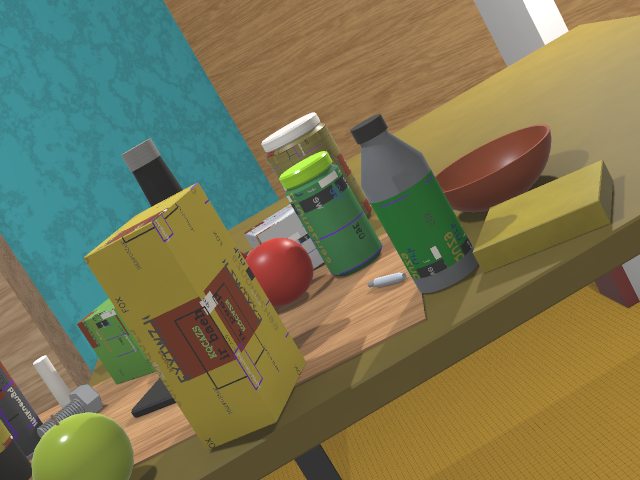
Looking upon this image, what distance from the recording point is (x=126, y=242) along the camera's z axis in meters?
0.693

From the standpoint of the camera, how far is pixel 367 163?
2.582 ft

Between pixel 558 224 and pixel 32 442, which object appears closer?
pixel 558 224

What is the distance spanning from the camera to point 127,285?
70.5 centimetres

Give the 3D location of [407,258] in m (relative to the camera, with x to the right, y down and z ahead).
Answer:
(0.075, 0.016, 0.803)

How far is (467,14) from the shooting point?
13.189 ft

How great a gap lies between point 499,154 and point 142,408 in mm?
460

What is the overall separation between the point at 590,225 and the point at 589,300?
228.5cm

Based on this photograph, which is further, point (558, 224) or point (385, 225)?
point (385, 225)

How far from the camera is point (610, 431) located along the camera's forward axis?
221.0 cm

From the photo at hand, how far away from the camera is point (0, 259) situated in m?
2.994

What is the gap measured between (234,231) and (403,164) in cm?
92.2

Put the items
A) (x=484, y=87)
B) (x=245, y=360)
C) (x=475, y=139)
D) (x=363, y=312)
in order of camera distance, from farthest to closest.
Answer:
1. (x=484, y=87)
2. (x=475, y=139)
3. (x=363, y=312)
4. (x=245, y=360)

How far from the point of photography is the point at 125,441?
75.7 centimetres

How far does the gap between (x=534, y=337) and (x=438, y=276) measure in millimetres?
2190

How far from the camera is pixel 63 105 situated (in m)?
4.145

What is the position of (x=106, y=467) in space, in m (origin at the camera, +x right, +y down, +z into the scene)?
(-0.167, 0.178, 0.732)

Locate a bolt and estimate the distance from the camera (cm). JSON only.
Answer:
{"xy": [76, 405], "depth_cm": 101.6}
